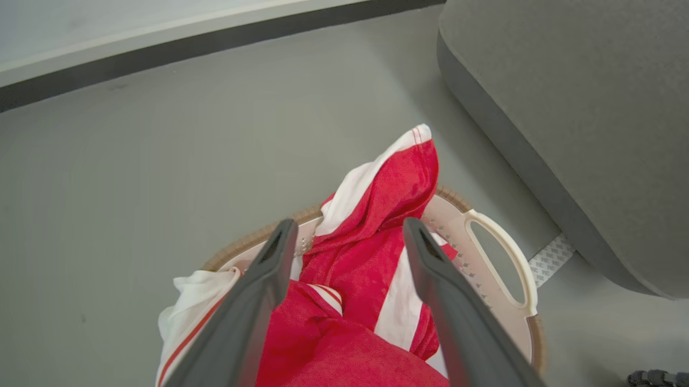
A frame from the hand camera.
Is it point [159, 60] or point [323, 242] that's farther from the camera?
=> point [159, 60]
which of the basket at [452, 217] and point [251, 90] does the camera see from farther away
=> point [251, 90]
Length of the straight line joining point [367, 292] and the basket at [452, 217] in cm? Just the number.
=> 12
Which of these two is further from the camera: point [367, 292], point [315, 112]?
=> point [315, 112]
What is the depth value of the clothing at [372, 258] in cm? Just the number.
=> 27
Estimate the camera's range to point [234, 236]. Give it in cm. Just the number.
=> 38
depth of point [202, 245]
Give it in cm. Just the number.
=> 37
